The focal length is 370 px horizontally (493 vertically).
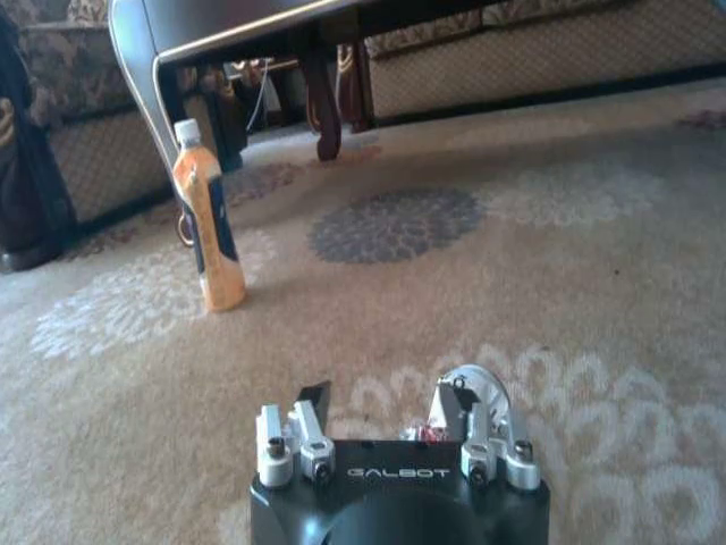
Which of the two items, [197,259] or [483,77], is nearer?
[197,259]

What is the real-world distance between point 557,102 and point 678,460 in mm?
1511

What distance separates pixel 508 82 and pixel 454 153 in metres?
0.646

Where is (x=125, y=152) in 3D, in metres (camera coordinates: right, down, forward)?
(-0.787, -0.299, 1.183)

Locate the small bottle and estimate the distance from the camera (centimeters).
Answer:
(207, 217), 53.1 centimeters

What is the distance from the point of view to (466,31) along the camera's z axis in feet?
5.109

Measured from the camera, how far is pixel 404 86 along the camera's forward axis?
1.725 meters

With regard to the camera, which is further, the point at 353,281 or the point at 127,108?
the point at 127,108

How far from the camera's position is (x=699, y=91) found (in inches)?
46.75

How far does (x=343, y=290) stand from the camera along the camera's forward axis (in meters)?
0.559

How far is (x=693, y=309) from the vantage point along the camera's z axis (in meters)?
0.385

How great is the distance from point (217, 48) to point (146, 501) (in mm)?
624

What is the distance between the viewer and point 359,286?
0.559 m

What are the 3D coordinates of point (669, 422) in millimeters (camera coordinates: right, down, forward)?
(234, 86, 288)

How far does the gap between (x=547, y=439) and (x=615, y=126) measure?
997mm

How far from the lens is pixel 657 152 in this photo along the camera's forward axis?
788 millimetres

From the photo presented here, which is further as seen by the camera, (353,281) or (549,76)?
(549,76)

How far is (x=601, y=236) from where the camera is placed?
541 mm
